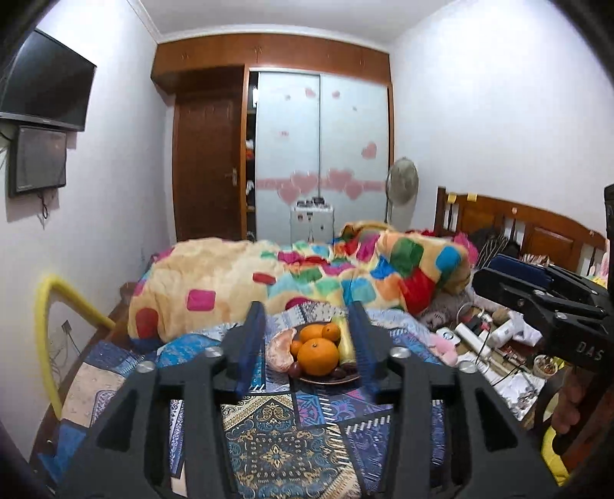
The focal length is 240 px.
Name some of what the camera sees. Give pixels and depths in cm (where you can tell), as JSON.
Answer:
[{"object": "dark round plate", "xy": [326, 380], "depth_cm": 33.4}, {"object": "yellow tube", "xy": [43, 320]}, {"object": "rumpled multicoloured quilt", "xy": [307, 276], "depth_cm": 87.2}, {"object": "wooden headboard", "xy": [537, 230]}, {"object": "peeled pomelo wedge", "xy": [281, 348], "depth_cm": 37.7}]

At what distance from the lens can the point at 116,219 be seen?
1350 mm

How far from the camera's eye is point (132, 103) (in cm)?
132.7

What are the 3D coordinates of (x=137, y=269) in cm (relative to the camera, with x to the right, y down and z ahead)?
(-151.5, 19.3, 170.3)

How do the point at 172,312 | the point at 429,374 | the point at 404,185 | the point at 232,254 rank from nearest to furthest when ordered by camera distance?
the point at 429,374, the point at 172,312, the point at 232,254, the point at 404,185

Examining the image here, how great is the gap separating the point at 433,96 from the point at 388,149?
84.1cm

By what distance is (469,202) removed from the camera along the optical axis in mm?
1338

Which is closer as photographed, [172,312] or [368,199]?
[172,312]

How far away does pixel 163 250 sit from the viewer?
237.1cm

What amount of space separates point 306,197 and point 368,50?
6.090 feet

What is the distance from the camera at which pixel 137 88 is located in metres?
1.333

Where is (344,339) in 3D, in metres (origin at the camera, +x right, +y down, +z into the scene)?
(0.065, 0.161, 0.388)

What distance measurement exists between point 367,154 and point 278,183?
96.5 cm

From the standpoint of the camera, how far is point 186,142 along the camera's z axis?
7.652ft

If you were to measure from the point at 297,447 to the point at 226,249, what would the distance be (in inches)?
35.83

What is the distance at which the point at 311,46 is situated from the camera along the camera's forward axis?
174.7 centimetres

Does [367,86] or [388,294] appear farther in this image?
[367,86]

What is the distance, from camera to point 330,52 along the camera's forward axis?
1.802 metres
